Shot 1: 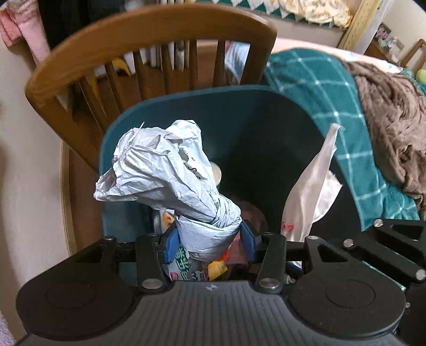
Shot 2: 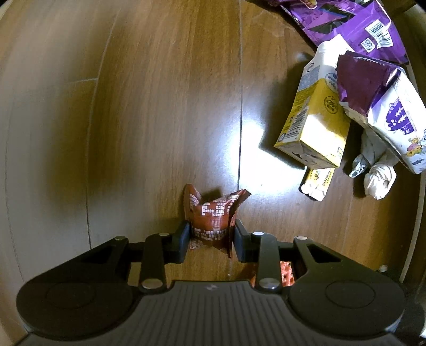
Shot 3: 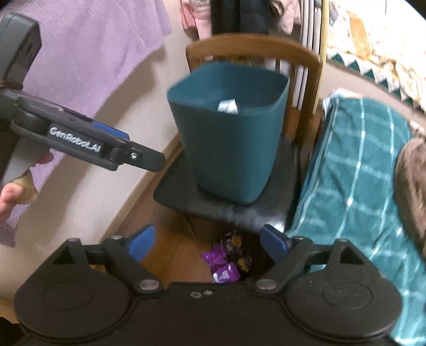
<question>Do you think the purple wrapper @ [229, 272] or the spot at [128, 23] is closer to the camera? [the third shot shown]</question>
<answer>spot at [128, 23]</answer>
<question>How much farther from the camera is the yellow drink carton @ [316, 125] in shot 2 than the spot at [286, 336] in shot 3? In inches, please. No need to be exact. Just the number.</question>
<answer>4</answer>
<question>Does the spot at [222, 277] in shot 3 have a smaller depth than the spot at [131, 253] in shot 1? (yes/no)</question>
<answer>No</answer>
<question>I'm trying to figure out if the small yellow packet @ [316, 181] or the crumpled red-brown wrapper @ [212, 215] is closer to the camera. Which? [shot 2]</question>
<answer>crumpled red-brown wrapper</answer>
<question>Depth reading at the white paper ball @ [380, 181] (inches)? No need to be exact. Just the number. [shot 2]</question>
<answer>6</answer>
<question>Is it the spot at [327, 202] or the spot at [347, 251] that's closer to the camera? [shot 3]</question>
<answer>spot at [347, 251]</answer>
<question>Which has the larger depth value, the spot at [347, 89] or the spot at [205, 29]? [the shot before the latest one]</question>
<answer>spot at [205, 29]</answer>
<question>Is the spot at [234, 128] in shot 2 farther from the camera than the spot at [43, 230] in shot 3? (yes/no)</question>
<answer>No</answer>
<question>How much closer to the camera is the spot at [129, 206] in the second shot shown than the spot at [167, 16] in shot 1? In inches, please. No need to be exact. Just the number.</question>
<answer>3</answer>
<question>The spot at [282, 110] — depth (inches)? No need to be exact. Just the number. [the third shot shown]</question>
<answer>13</answer>
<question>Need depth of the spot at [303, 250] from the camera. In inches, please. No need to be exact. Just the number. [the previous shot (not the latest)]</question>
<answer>3</answer>
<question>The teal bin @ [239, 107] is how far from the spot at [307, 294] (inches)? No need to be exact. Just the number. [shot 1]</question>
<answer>9</answer>
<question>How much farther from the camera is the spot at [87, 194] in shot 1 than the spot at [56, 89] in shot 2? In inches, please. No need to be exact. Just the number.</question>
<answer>28</answer>
